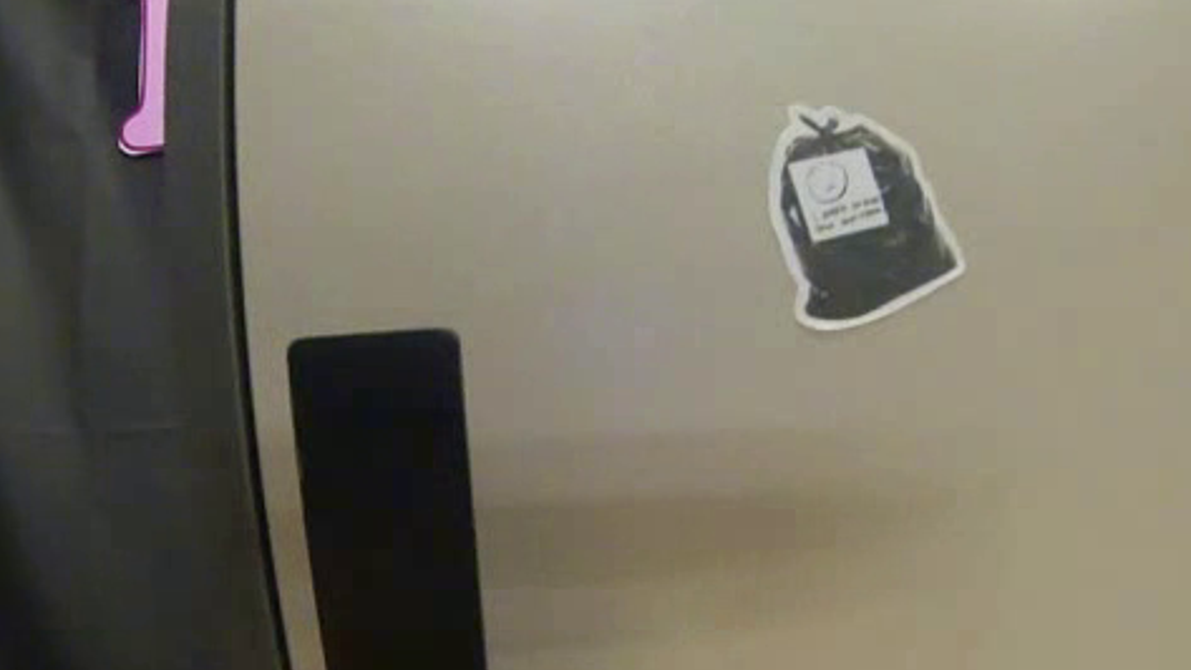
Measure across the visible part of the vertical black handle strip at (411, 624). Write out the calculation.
Actual span ≈ 3.5 cm
Edge pixels: (320, 632), (481, 618)
Span in the image = √((481 − 320)² + (632 − 618)²) = 162 px
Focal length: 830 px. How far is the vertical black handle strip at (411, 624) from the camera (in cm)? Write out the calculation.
Depth = focal length × actual span ÷ span in the image = 830 × 3.5 ÷ 162 = 17.9 cm
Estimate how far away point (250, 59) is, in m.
0.162
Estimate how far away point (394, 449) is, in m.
0.163
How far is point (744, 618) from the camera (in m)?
0.166
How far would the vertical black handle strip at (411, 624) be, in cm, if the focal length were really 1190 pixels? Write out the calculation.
Depth = focal length × actual span ÷ span in the image = 1190 × 3.5 ÷ 162 = 25.7 cm
